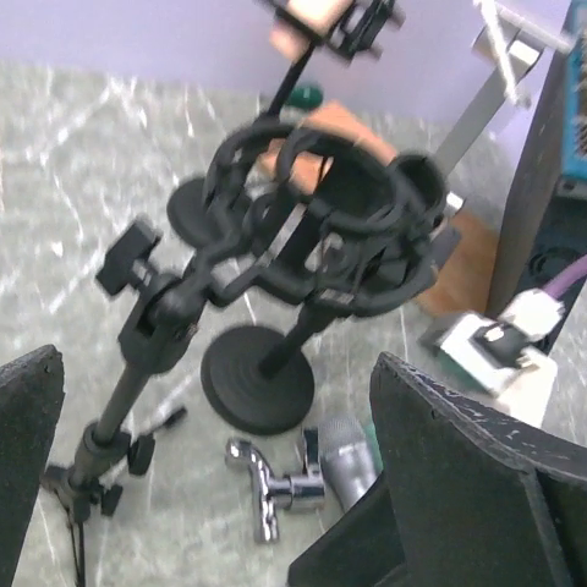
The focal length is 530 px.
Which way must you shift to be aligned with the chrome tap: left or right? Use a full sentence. With respect to the fingers, the chrome tap is located on the right.
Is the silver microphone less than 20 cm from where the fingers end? no
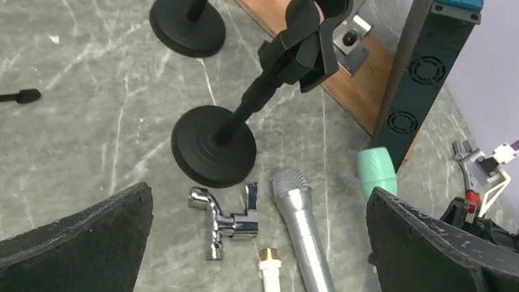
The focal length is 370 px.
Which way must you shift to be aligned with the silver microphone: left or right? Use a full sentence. With respect to the fingers, the silver microphone is located on the right.
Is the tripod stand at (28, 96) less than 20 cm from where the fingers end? no
